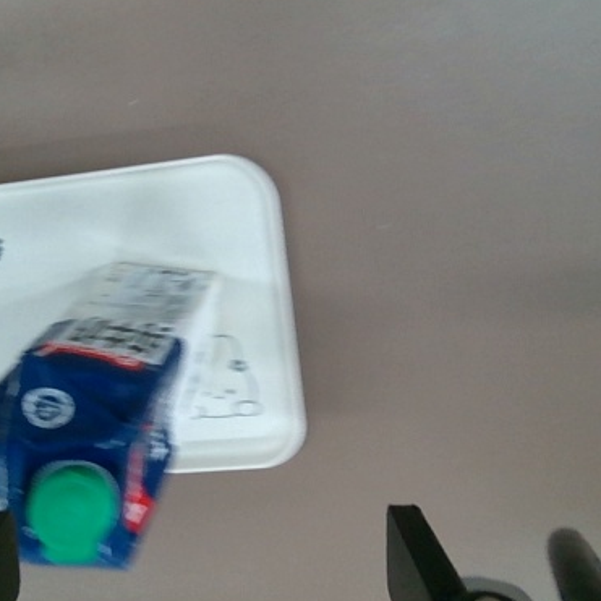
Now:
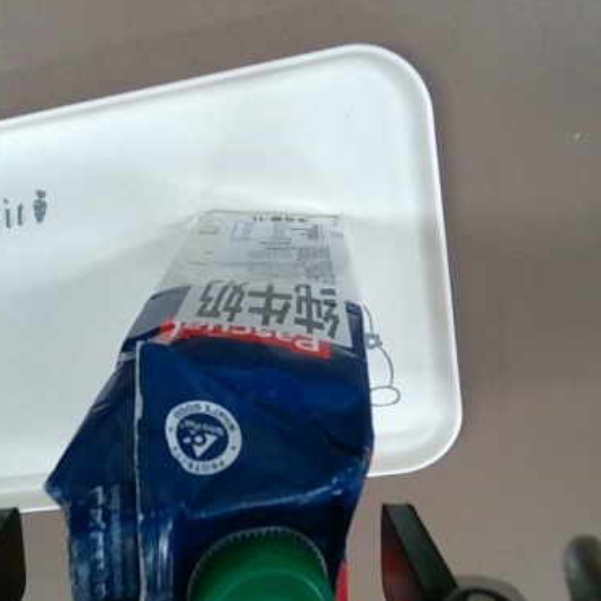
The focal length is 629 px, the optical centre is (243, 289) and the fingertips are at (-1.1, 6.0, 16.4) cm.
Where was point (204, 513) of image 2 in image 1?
[43, 448]
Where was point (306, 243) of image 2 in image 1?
[176, 293]
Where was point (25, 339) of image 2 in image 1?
out of view
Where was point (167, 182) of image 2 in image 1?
[92, 239]
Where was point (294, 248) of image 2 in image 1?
[165, 296]
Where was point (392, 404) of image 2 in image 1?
[256, 415]
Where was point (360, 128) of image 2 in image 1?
[228, 212]
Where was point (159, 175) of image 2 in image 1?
[85, 234]
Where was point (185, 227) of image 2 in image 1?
[99, 273]
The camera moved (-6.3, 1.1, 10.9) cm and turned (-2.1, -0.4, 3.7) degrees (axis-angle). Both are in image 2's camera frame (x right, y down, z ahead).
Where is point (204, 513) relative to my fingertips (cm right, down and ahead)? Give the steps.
Match in image 1: (43, 448)
Lens distortion: small
Corrected for the turn = (43, 448) rotated by (2.1, 0.4, -3.7) degrees = (59, 436)
Disparity in x = 59 - 204 = -145 px
Pixels from centre = 59 - 243 = -184 px
Depth = (focal length · move right - pixels from centre · move ahead) / disparity = (629 · (-6.3) - (-184) · 10.9) / (-145) = (-3962.7 - (-2005.6)) / (-145) = -1957.1 / (-145) = 13.5 cm
Right of the camera = (x - centre x) · depth / focal length = (204 - 243) · 13.5 / 629 = -0.8 cm
Down from the camera = (y - centre y) · depth / focal length = (513 - 289) · 13.5 / 629 = 4.8 cm
From the fingertips = (right, down, depth) - fingertips = (-0.8, 4.8, 13.5) - (-1.1, 6.0, 16.4) = (0.3, -1.2, -2.9) cm
Between the fingers? maybe
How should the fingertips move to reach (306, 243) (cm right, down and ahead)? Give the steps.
Match in image 1: (176, 293)
Lens distortion: small
Corrected for the turn = (176, 293) rotated by (2.1, 0.4, -3.7) degrees = (180, 274)
Disparity in x = 180 - 306 = -126 px
Pixels from centre = 180 - 243 = -63 px
Depth = (focal length · move right - pixels from centre · move ahead) / disparity = (629 · (-6.3) - (-63) · 10.9) / (-126) = (-3962.7 - (-686.7)) / (-126) = -3276 / (-126) = 26.0 cm
Right of the camera = (x - centre x) · depth / focal length = (306 - 243) · 26.0 / 629 = 2.6 cm
Down from the camera = (y - centre y) · depth / focal length = (243 - 289) · 26.0 / 629 = -1.9 cm
From the fingertips = (right, down, depth) - fingertips = (2.6, -1.9, 26.0) - (-1.1, 6.0, 16.4) = (3.7, -7.9, 9.6) cm
Between the fingers? no
